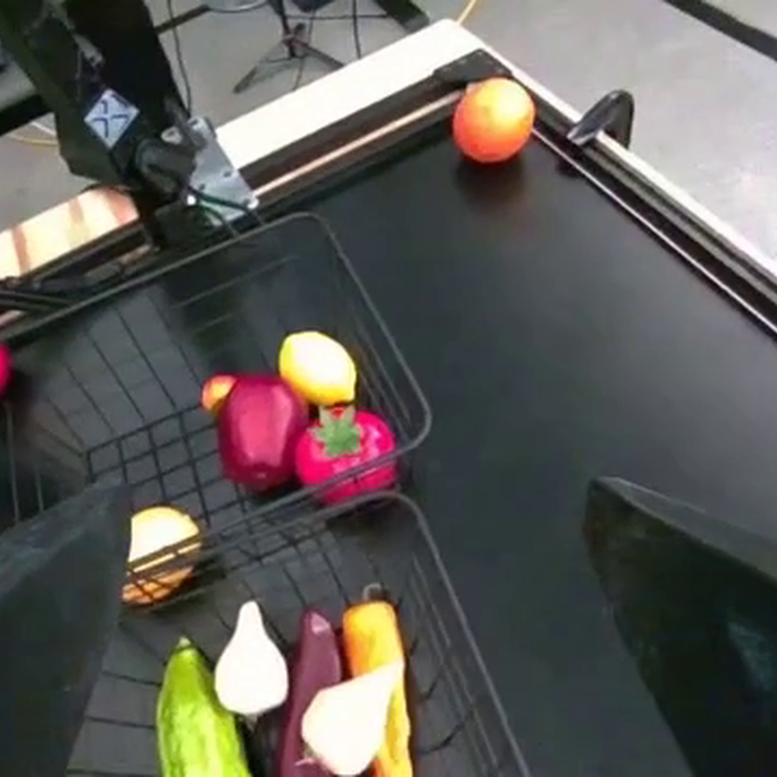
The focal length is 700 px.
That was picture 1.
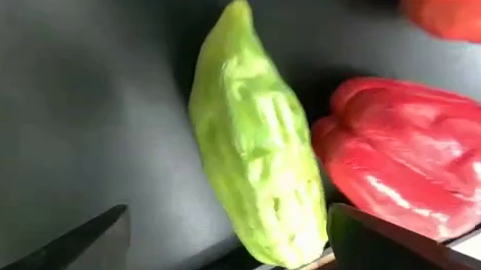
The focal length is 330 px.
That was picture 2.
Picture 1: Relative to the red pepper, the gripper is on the right.
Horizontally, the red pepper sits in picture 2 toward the right.
